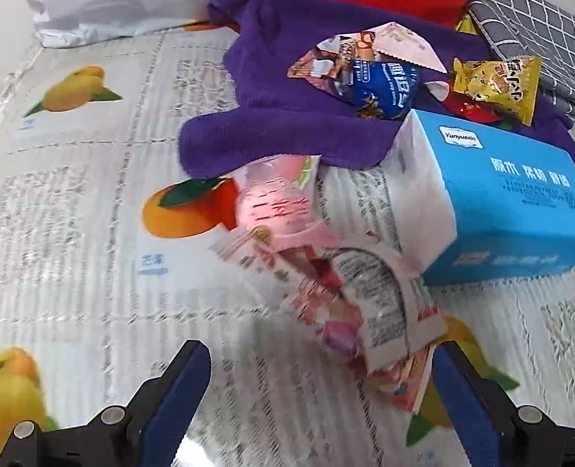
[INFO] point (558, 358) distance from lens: 16.9 cm
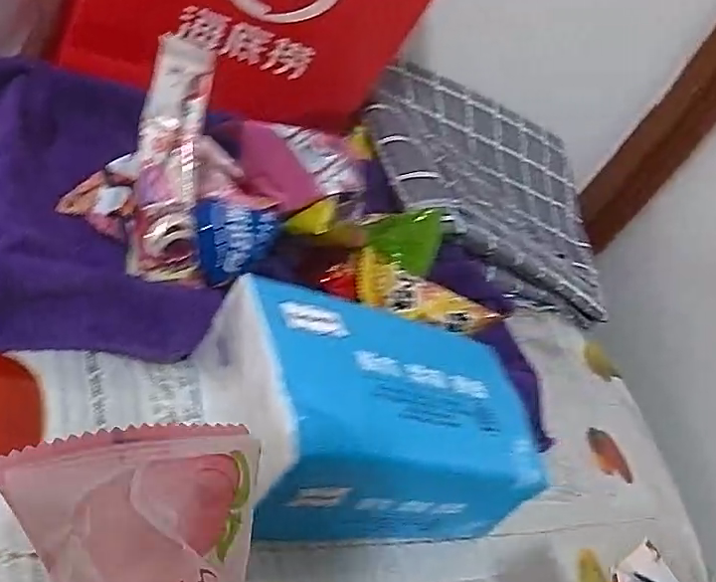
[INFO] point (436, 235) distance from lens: 39.4 cm
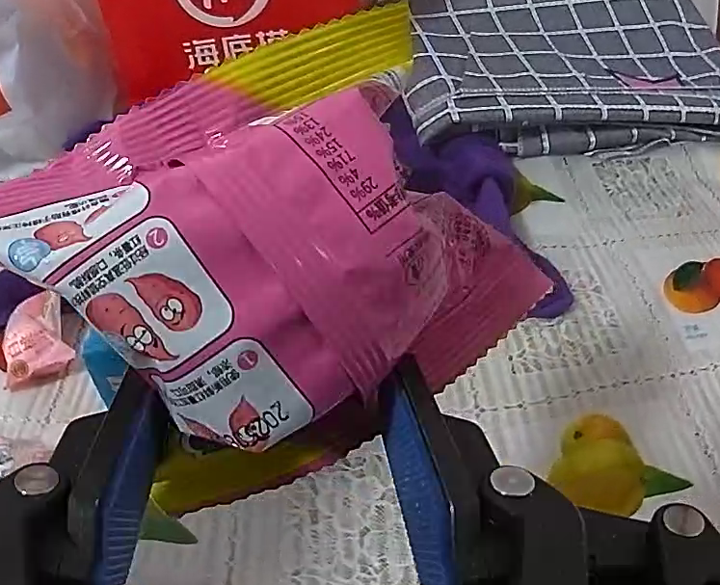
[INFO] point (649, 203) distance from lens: 42.1 cm
